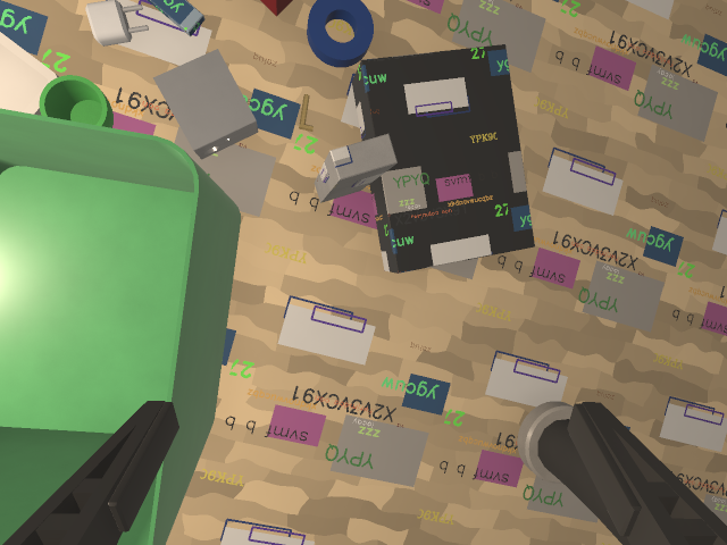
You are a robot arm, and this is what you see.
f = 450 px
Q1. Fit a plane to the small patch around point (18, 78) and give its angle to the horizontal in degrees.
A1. about 0 degrees

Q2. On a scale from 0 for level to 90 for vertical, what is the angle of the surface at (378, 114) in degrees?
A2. about 0 degrees

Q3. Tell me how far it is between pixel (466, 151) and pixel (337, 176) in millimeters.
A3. about 172 millimeters

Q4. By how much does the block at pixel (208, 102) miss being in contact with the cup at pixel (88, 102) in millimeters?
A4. about 44 millimeters

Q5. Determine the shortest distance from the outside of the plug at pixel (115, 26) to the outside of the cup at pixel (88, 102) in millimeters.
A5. about 44 millimeters

